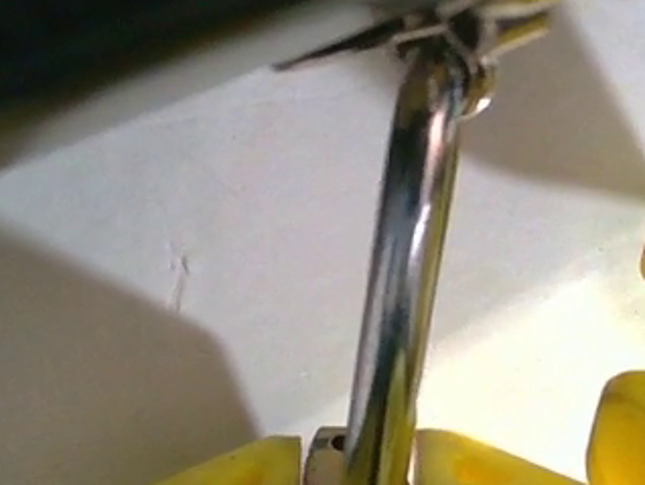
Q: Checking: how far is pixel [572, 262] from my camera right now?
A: Approx. 12.8 cm
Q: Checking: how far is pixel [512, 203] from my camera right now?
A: Approx. 12.3 cm
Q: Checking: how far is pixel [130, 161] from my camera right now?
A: Approx. 10.1 cm
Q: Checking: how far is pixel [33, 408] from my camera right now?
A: Approx. 9.8 cm
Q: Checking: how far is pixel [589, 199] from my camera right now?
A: Approx. 12.9 cm
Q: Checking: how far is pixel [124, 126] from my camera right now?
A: Approx. 10.1 cm
